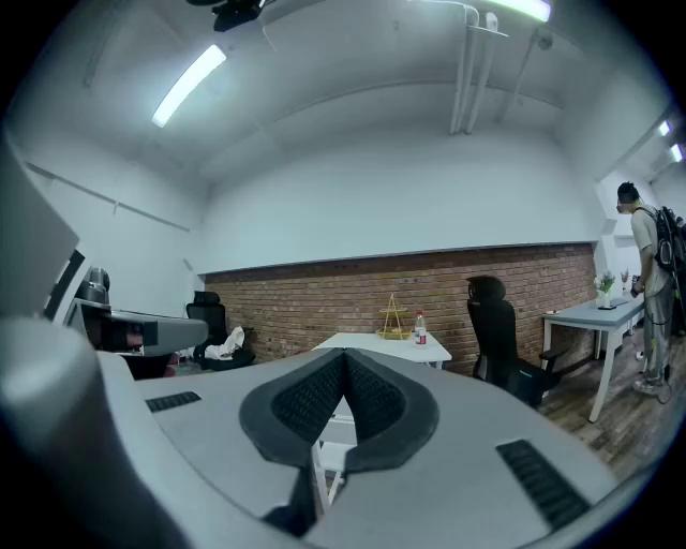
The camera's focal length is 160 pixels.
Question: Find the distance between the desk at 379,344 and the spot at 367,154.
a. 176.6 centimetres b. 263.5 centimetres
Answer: a

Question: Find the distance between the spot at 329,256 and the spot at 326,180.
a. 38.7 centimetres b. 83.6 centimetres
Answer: b

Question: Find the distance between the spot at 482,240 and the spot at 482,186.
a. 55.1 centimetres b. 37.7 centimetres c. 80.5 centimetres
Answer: a

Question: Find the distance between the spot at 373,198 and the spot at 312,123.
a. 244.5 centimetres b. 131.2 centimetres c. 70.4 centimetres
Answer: b

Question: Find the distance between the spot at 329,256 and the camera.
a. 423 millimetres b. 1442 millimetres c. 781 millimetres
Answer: b

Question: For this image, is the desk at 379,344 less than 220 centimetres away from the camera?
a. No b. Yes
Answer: b

